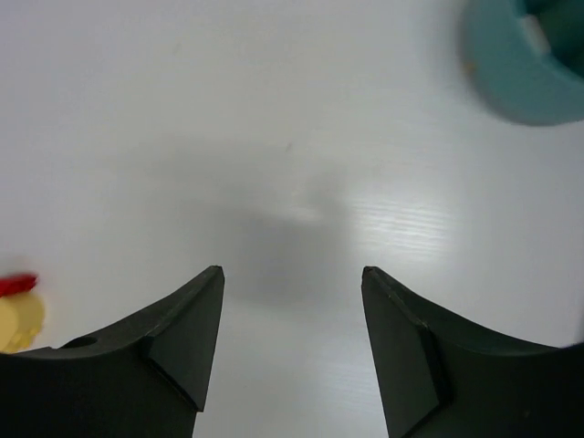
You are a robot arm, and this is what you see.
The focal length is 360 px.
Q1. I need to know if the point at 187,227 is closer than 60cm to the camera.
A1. yes

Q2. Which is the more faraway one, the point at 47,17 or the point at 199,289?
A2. The point at 47,17 is further away.

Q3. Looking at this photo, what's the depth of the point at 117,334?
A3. 8.0cm or so.

